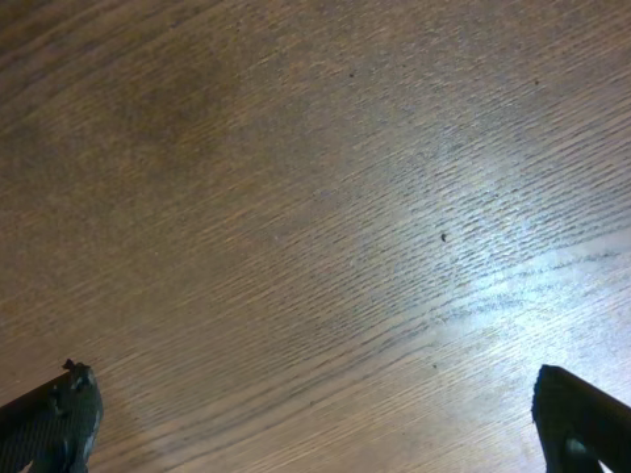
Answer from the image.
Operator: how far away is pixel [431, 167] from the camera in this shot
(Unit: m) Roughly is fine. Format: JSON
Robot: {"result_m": 0.17}
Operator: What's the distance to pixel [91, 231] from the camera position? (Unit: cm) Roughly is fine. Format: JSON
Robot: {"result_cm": 16}
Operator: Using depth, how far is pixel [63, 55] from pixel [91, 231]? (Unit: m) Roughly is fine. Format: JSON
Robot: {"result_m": 0.06}
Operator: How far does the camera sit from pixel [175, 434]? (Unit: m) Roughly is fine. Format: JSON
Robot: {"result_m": 0.20}
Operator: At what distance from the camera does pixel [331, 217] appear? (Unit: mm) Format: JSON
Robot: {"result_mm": 173}
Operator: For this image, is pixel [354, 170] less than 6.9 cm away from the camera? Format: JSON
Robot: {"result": false}
